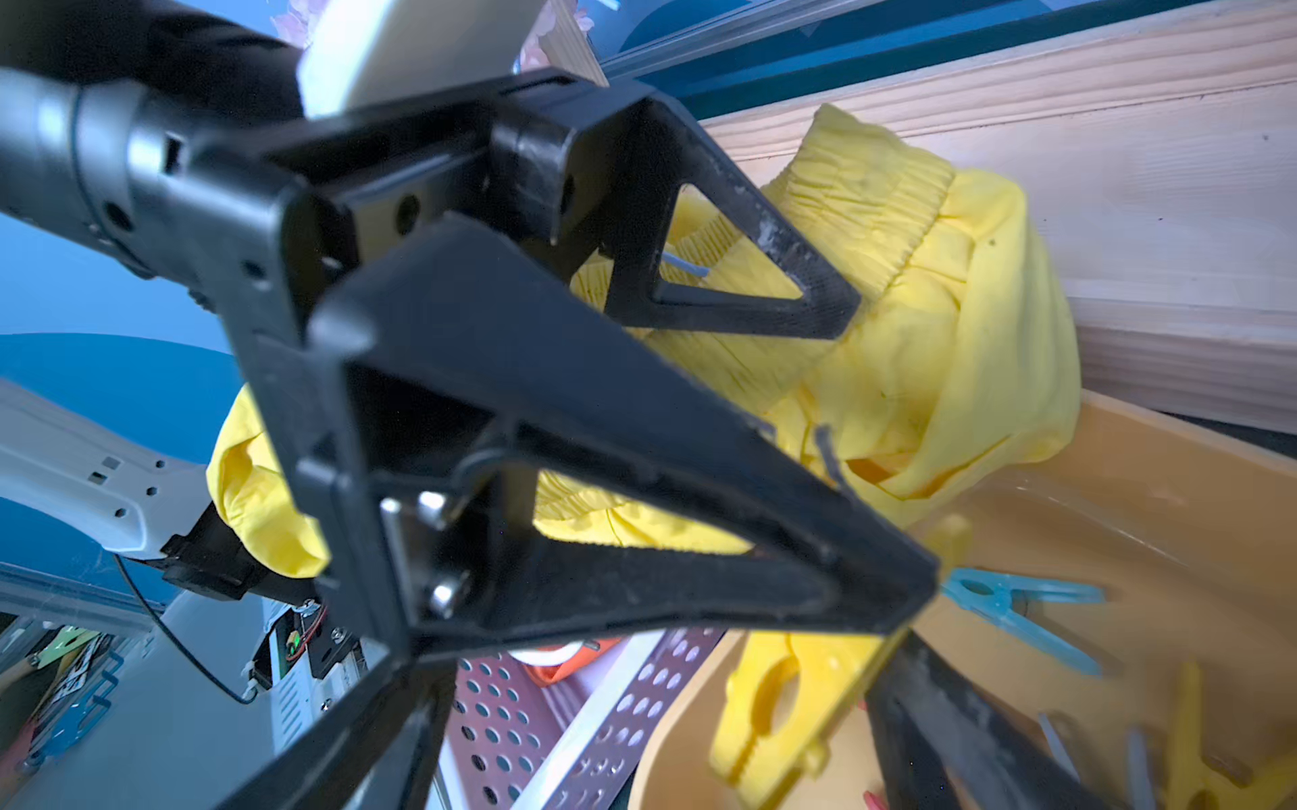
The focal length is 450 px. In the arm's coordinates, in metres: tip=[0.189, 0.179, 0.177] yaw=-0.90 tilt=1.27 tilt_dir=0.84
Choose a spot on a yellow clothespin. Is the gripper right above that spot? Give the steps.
Yellow clothespin: pixel (1191, 780)
Going straight down, the gripper lands at: (830, 749)
Error right in the picture ≈ 0.113 m
Error up in the picture ≈ -0.013 m
Picture right, in the arm's axes = (cos(yaw), sin(yaw)) = (cos(-0.90), sin(-0.90)) = (0.622, -0.783)
Picture up, in the arm's axes = (-sin(yaw), cos(yaw)) = (0.783, 0.622)
Move = error right × picture right + error up × picture up = 0.113 × (0.622, -0.783) + (-0.013) × (0.783, 0.622) = (0.060, -0.097) m
Goal = tip + move = (0.189, 0.179) + (0.060, -0.097) = (0.249, 0.082) m
Distance to move = √(0.060² + (-0.097)²) = 0.114 m
Lined up (within 0.02 m)? 0.114 ≥ 0.02, so no
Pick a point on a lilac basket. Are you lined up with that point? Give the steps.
Lilac basket: pixel (529, 730)
Going straight down, the gripper lands at: (830, 749)
Error right in the picture ≈ -0.163 m
Error up in the picture ≈ 0.015 m
Picture right, in the arm's axes = (cos(yaw), sin(yaw)) = (cos(-0.90), sin(-0.90)) = (0.622, -0.783)
Picture up, in the arm's axes = (-sin(yaw), cos(yaw)) = (0.783, 0.622)
Move = error right × picture right + error up × picture up = -0.163 × (0.622, -0.783) + 0.015 × (0.783, 0.622) = (-0.090, 0.137) m
Goal = tip + move = (0.189, 0.179) + (-0.090, 0.137) = (0.099, 0.316) m
Distance to move = √((-0.090)² + 0.137²) = 0.164 m
Lined up (within 0.02 m)? 0.164 ≥ 0.02, so no
